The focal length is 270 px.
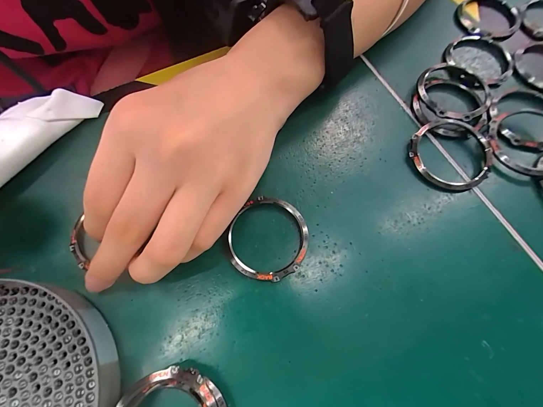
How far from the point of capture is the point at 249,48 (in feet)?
0.493

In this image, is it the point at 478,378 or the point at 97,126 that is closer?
the point at 478,378

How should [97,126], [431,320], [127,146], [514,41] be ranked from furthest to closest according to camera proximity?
[514,41]
[97,126]
[431,320]
[127,146]

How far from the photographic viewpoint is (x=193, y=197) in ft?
0.380

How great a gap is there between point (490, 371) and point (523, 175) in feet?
0.370

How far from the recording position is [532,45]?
200 mm

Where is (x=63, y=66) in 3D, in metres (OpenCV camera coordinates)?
(-0.193, -0.127, 0.248)

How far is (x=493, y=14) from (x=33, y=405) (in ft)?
1.272

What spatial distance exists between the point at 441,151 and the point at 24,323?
25.4cm

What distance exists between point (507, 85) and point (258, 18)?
0.596 feet

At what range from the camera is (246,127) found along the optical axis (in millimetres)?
134

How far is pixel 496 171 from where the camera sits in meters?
0.167

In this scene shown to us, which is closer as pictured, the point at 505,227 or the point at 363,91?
the point at 505,227

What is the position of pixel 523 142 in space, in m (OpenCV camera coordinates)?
(0.162, -0.039, 0.171)

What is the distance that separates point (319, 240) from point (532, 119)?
0.169m

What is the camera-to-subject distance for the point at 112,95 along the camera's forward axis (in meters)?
0.193

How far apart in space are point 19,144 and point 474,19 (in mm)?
342

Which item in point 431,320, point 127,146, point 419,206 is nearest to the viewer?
point 127,146

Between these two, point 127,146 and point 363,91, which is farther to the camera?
point 363,91

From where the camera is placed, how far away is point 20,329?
0.430ft

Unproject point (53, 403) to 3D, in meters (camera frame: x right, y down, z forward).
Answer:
(-0.098, 0.090, 0.120)

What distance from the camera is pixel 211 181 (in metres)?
0.119

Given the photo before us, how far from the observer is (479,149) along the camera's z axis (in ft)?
0.554
